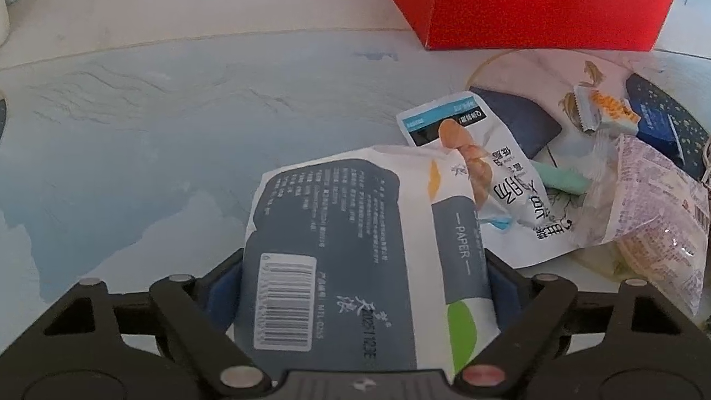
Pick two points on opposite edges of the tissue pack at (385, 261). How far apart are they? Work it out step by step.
Physical size ≈ 8.0 cm
Edge pixels: (242, 261), (486, 262)
Size in the image = √((486 - 242)² + (262 - 261)²) = 244 px
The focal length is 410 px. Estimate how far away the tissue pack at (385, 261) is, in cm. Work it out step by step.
Depth = focal length × physical size / size in the image = 410 × 8.0 / 244 = 13.4 cm
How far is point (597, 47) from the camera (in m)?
0.351
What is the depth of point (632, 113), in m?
0.258
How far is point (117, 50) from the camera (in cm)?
31.2
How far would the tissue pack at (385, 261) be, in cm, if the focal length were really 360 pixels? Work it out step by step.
Depth = focal length × physical size / size in the image = 360 × 8.0 / 244 = 11.8 cm
